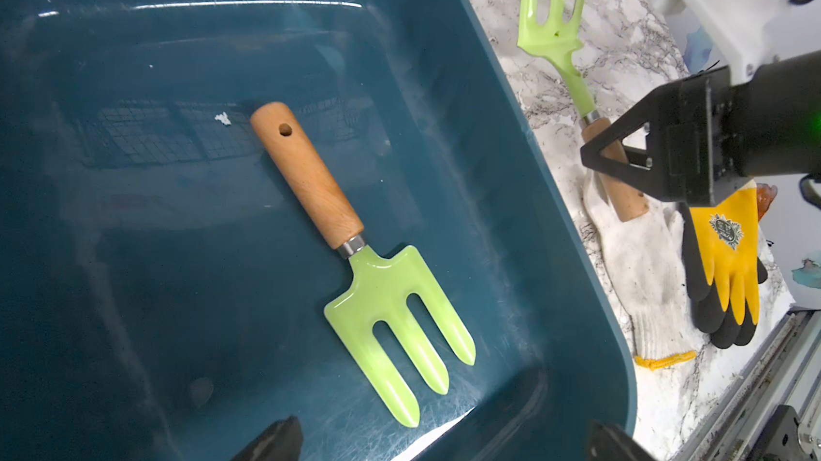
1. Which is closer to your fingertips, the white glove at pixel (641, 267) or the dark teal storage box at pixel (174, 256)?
dark teal storage box
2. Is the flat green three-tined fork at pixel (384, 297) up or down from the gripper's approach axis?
down
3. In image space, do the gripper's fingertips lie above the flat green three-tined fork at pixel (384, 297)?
no
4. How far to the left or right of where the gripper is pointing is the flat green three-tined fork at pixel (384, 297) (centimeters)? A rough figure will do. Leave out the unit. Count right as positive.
-4
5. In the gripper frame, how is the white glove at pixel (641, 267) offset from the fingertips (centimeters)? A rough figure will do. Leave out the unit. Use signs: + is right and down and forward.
[20, 8, 23]
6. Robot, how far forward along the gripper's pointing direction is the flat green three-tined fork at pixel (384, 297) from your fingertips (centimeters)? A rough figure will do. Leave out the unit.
11
